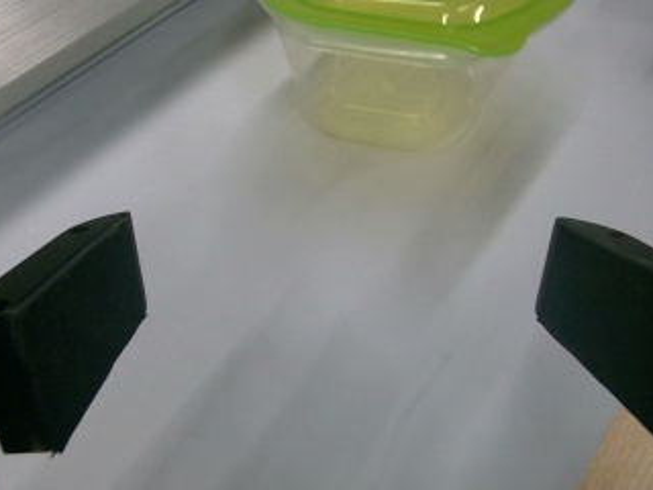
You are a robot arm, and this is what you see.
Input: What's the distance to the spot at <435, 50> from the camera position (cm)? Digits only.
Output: 11.5
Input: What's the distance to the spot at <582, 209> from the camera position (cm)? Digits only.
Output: 16.2
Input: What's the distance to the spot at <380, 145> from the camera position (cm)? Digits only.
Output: 17.6
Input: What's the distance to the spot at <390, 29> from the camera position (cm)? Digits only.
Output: 11.7
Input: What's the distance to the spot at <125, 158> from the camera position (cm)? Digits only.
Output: 17.4
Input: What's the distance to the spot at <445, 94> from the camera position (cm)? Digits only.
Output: 19.0
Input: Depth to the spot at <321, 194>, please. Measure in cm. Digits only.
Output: 16.5
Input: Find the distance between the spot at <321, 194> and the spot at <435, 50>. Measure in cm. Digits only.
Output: 6.6
